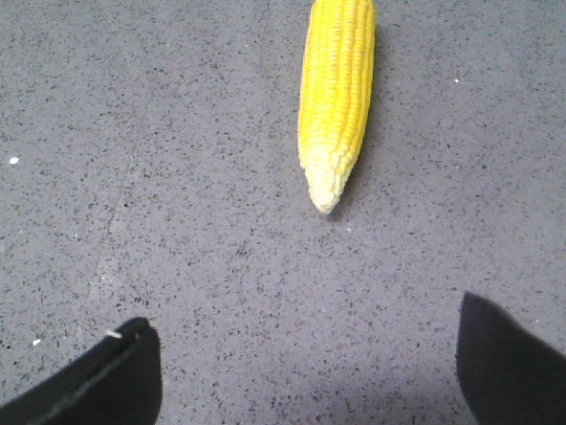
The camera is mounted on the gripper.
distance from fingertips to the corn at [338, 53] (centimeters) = 23.8
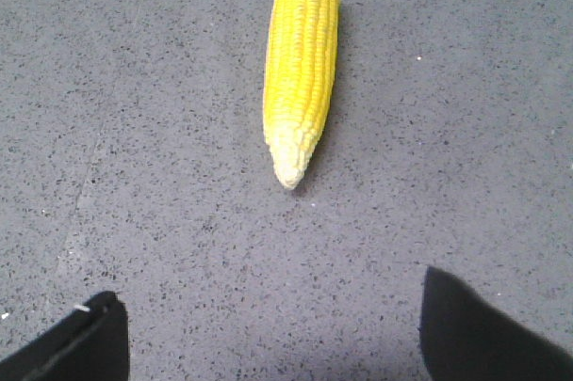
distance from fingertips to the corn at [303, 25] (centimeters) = 24.3
